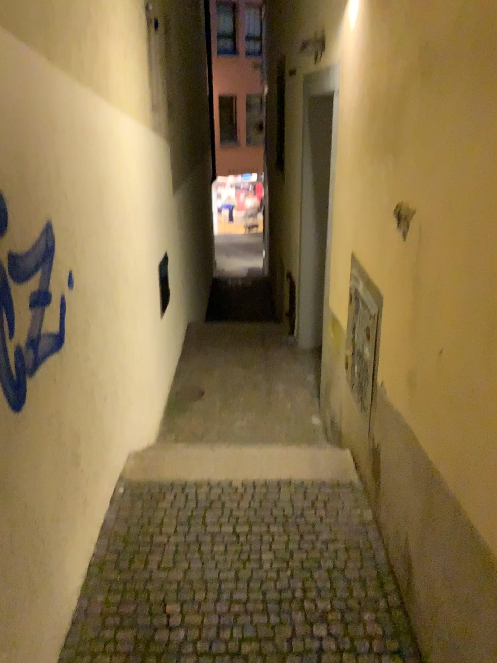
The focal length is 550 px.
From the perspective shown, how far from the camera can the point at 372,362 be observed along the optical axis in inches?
110

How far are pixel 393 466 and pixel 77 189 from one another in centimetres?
182

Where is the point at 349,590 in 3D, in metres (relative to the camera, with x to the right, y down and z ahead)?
(0.42, 1.10, 2.28)

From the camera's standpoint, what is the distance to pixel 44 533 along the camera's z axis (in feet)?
6.22

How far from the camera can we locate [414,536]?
2117 mm

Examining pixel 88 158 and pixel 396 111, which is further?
pixel 88 158

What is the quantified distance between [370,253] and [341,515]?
1322 mm

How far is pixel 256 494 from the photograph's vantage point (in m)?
2.98

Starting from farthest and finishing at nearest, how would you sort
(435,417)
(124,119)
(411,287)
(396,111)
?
(124,119), (396,111), (411,287), (435,417)

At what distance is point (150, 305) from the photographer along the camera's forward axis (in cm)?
420

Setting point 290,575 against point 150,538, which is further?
point 150,538

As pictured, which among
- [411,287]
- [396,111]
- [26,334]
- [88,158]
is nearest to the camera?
[26,334]

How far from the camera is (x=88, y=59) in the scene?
8.40 ft

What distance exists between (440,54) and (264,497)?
2212 mm

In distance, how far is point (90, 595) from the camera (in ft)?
7.56

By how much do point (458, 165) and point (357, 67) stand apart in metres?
1.82

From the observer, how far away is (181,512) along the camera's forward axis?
9.23 ft

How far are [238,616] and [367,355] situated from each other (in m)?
1.39

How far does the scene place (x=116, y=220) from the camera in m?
3.11

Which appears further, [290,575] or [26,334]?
[290,575]

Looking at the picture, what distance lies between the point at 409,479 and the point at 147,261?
8.51 ft

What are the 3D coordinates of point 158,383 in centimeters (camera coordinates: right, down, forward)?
(-75, 49, 459)

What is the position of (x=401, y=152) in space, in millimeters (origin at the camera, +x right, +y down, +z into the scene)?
(623, -694, 2236)
